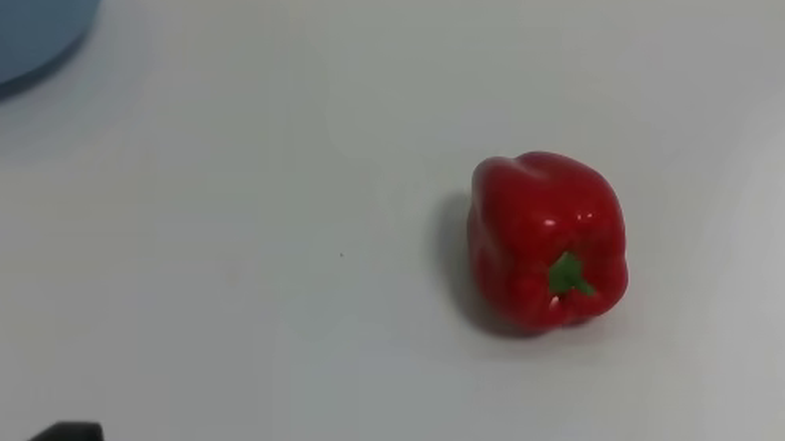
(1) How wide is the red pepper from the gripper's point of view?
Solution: Approx. 7.3 cm.
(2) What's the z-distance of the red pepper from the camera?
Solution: Approx. 41.9 cm.
